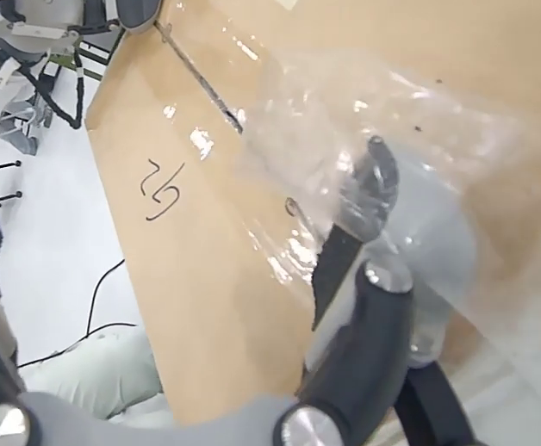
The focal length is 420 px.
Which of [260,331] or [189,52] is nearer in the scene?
[260,331]

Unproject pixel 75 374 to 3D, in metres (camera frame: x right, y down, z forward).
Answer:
(-0.390, 0.308, 0.800)

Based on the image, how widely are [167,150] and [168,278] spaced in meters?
0.075

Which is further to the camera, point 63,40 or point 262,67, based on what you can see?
point 63,40

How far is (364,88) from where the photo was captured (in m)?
0.135

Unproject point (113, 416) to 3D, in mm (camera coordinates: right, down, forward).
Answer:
(-311, 386, 815)

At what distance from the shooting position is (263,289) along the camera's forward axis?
0.569 feet

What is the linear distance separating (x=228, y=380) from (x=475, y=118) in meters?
0.133

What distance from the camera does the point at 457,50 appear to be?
130mm

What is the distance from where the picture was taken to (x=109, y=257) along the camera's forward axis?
1.842 metres

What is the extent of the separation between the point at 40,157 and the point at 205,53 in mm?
3184

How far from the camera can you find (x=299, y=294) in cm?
16.1

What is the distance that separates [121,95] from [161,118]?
7.2 centimetres

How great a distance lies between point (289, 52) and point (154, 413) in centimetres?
78.3

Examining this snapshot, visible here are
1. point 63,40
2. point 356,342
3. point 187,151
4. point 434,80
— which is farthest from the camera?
point 63,40

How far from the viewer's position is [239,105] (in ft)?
0.644

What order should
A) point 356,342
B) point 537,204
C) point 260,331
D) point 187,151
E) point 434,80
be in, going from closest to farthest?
point 356,342 < point 537,204 < point 434,80 < point 260,331 < point 187,151

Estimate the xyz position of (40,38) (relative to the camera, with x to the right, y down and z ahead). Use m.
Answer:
(-0.175, -0.140, 0.268)

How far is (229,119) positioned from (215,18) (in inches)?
2.65

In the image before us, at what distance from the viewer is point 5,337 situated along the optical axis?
0.075 metres

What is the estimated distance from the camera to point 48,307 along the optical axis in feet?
7.152

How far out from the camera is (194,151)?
0.217m

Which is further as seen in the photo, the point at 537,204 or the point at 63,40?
the point at 63,40
